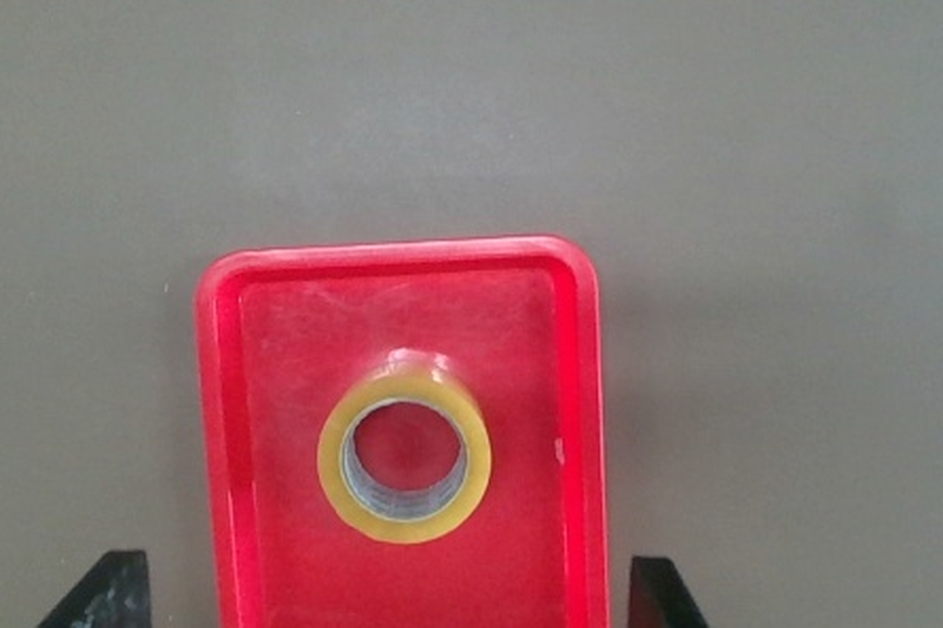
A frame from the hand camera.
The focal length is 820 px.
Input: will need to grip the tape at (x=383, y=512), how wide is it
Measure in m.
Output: 0.112 metres
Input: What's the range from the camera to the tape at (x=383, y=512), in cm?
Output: 53.7 centimetres
